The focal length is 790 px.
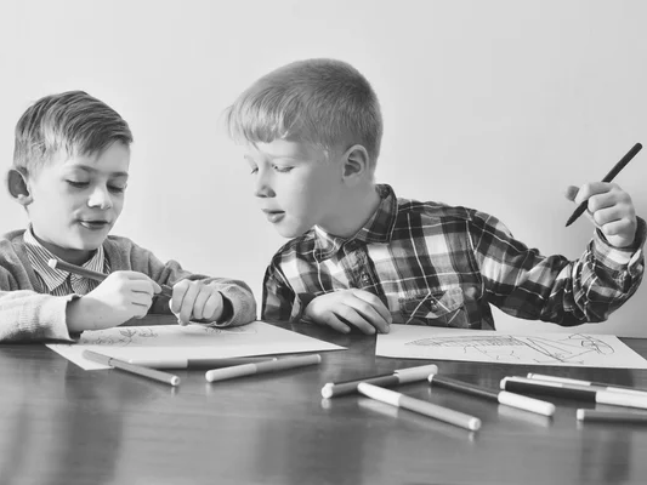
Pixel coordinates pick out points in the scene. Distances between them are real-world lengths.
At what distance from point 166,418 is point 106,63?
94 centimetres

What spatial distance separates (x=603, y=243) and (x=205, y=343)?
503 mm

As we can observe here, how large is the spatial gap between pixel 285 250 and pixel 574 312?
1.38 ft

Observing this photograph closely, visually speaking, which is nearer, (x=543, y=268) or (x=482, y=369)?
(x=482, y=369)

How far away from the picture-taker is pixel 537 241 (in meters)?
1.20

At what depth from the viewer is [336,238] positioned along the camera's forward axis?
3.68 feet

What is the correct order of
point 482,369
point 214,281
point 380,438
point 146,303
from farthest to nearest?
point 214,281
point 146,303
point 482,369
point 380,438

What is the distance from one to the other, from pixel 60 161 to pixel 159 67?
350 mm

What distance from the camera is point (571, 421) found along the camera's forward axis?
0.50m

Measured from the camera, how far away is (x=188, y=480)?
1.24 feet

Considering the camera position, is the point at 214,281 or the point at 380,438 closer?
the point at 380,438

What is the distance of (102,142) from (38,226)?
0.44ft

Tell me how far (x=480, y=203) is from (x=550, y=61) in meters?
0.23

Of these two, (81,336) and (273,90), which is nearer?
(81,336)

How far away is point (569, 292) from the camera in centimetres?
106

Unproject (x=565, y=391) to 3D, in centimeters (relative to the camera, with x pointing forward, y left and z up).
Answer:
(56, -17, -11)

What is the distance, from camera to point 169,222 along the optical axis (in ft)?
4.26

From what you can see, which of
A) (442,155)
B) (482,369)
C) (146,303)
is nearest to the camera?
(482,369)

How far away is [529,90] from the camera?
3.86ft

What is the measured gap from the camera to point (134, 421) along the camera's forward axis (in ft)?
1.57

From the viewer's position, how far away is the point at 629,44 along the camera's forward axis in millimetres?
1148

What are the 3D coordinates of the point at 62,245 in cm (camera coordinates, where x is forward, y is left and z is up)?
(100, 33, 0)

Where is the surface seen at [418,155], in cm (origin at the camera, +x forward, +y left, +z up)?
(122, -15, 13)
